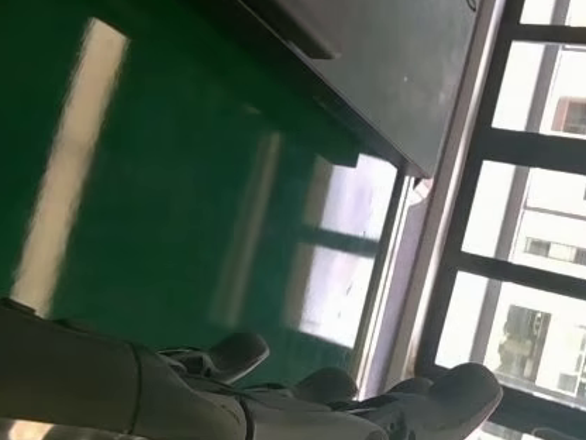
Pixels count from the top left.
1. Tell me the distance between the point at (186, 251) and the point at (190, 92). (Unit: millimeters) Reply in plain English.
Straight-line distance, the point at (186, 251) to the point at (190, 92): 122 mm.
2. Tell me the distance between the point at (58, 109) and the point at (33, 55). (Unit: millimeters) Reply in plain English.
Straight-line distance, the point at (58, 109) to the point at (33, 55): 33 mm.
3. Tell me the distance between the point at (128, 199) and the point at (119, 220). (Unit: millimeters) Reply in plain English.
Straight-line distance, the point at (128, 199) to the point at (119, 220): 16 mm.
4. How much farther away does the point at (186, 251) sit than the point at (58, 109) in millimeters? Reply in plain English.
The depth offset of the point at (186, 251) relative to the point at (58, 109) is 119 mm.
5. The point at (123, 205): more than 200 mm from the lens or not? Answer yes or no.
yes
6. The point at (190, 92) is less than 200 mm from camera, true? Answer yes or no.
no
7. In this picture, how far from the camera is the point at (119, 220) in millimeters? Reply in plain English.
The range from the camera to the point at (119, 220) is 417 mm.
